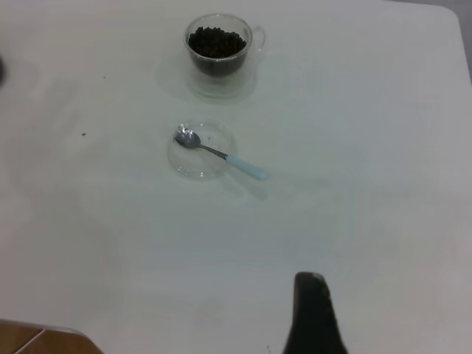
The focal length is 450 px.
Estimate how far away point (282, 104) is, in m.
0.607
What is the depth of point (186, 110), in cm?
60.1
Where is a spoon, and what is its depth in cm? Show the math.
Position in the image: (186, 136)
Opposite edges: (175, 132), (266, 177)
Size in pixels = √((266 − 175)² + (177 − 132)²) = 102 px
Physical size ≈ 13.1 cm
Distance = focal length × physical size ÷ size in pixels = 450 × 13.1 ÷ 102 = 57.8 cm
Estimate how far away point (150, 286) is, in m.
0.474
